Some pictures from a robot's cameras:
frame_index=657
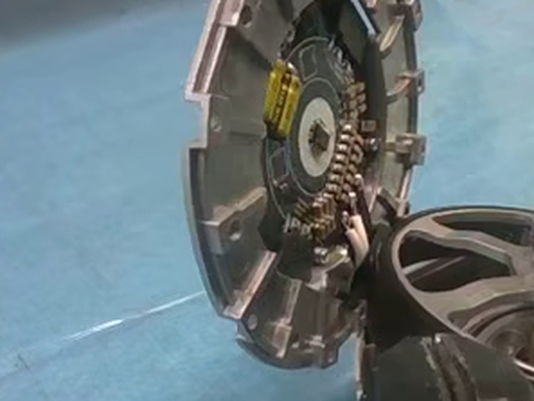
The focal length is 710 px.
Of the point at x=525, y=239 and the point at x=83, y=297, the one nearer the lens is the point at x=525, y=239.
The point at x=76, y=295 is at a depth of 23.4 cm.
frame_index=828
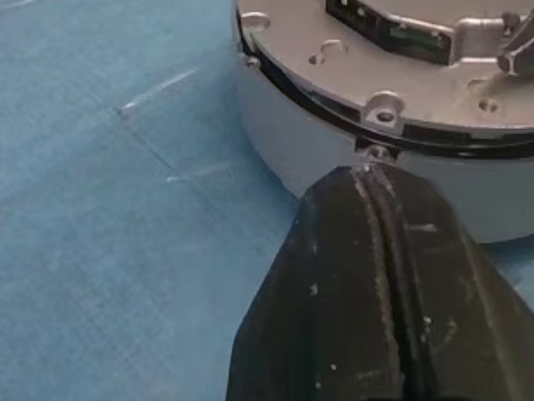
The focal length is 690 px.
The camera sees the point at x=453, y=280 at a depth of 6.9 cm.
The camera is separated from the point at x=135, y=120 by 17.2 cm.
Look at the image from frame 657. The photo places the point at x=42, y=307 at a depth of 23.0 cm.
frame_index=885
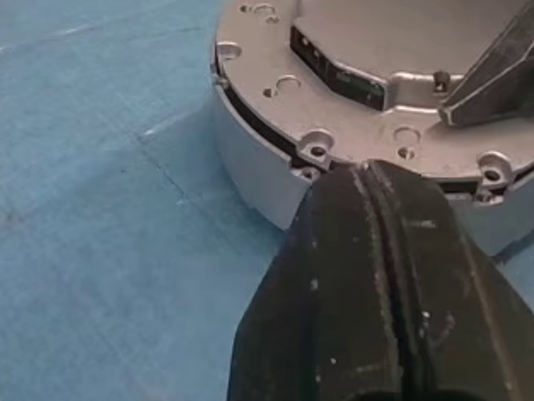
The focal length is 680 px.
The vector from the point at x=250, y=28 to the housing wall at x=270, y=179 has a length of 3.8 cm.
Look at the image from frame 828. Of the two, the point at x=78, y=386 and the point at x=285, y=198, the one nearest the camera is the point at x=78, y=386.
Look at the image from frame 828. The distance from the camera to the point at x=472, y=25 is 11.9 cm.
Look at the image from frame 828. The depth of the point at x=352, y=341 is 6.3 cm.
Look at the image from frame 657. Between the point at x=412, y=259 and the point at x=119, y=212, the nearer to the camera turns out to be the point at x=412, y=259.
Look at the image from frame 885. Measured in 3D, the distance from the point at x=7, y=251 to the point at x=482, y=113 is 11.0 cm.
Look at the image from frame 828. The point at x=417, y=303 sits 6.7 cm from the camera.
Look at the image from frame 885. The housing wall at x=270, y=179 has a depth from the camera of 14.3 cm.
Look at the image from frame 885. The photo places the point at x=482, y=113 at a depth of 12.6 cm.
